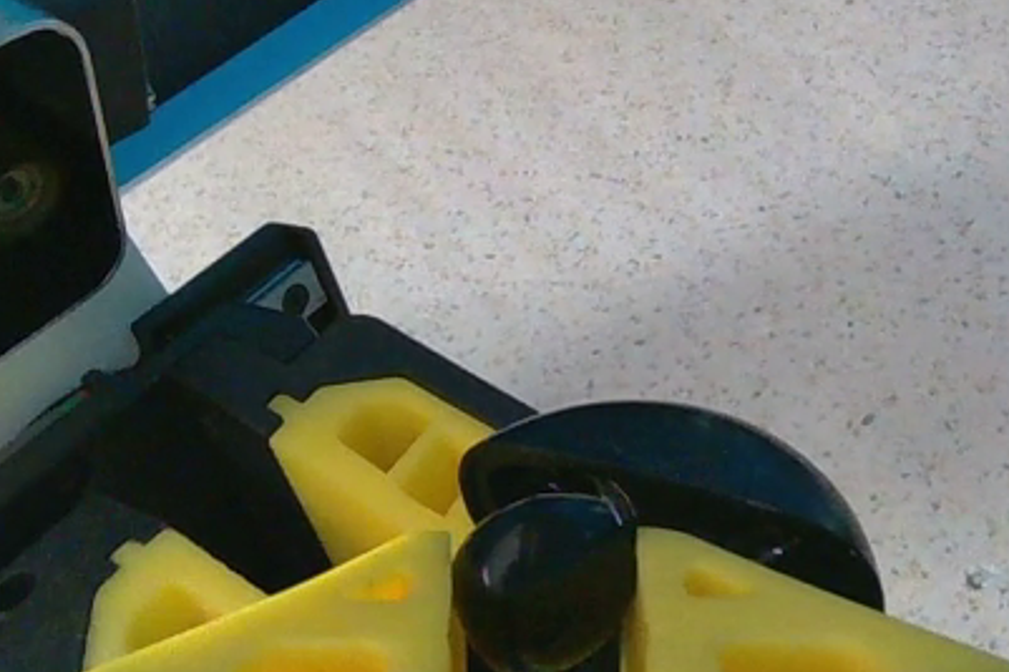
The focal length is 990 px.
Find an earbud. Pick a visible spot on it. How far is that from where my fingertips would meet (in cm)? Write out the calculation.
Where the fingertips would meet: at (546, 587), depth ~ 9.3 cm
Earbud: at (542, 577), depth ~ 7.8 cm
Forward = object depth - fingertip depth = 7.8 - 9.3 = -1.5 cm
Right of the fingertips ~ -0.1 cm
Down from the fingertips ~ -0.6 cm
Distance = sqrt(forward**2 + right**2 + down**2) = sqrt((-1.5)**2 + (-0.1)**2 + (-0.6)**2) = 1.6 cm
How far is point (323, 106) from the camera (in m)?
0.584
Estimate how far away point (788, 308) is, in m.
0.395
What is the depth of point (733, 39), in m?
0.507
